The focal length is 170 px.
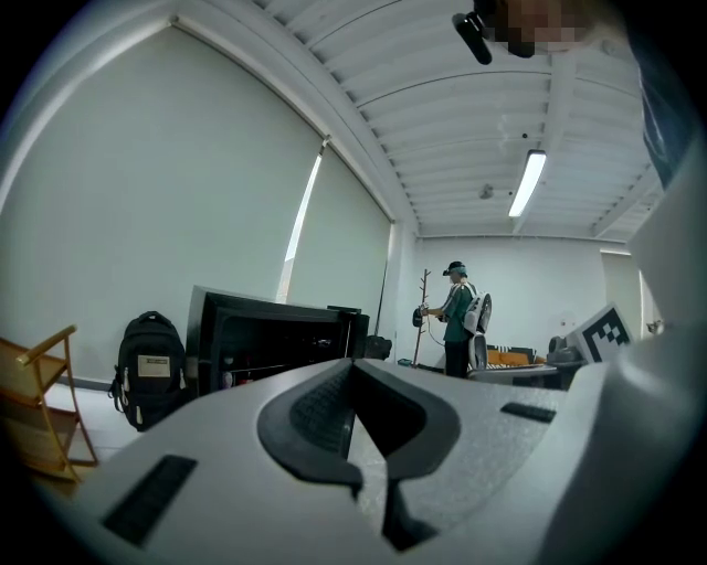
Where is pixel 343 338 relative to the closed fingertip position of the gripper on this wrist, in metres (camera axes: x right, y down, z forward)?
(-0.039, 0.116, 0.361)

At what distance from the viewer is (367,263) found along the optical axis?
2081 millimetres

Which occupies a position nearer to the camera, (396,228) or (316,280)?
(316,280)

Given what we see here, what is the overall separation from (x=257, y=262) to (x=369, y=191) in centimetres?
169.3

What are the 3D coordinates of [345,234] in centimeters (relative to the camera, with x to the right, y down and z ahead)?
(-8.7, -46.8, 165.8)

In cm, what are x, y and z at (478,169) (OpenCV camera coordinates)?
(157.5, -140.3, 157.8)

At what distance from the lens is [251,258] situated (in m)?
0.905

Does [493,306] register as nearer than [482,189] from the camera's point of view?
No

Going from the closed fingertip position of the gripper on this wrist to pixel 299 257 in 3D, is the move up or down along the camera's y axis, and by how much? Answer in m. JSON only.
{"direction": "up", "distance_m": 0.223}

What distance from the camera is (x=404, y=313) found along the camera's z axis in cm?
280.7

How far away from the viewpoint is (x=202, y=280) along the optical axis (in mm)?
680

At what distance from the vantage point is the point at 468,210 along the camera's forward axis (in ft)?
7.988

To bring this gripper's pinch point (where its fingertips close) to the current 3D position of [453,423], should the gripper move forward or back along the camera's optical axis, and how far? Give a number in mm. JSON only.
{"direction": "back", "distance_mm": 61}

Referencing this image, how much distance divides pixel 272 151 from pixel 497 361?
3.794 m

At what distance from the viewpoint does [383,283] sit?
2.560 metres

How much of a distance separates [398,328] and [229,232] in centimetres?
250.1

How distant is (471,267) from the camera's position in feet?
9.236

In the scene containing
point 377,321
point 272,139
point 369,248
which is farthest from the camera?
point 377,321

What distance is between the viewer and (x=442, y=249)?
10.395 ft

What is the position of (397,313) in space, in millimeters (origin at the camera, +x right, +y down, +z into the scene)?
(665, 517, 2488)

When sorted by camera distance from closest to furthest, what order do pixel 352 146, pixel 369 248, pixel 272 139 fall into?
1. pixel 272 139
2. pixel 352 146
3. pixel 369 248

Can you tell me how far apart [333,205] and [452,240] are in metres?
2.747

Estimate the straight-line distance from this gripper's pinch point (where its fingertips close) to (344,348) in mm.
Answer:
388

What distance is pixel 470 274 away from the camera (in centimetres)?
280.4

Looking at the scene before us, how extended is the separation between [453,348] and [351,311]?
61.40 inches

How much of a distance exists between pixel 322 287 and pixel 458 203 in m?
2.572

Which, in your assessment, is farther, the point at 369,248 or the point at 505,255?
the point at 505,255
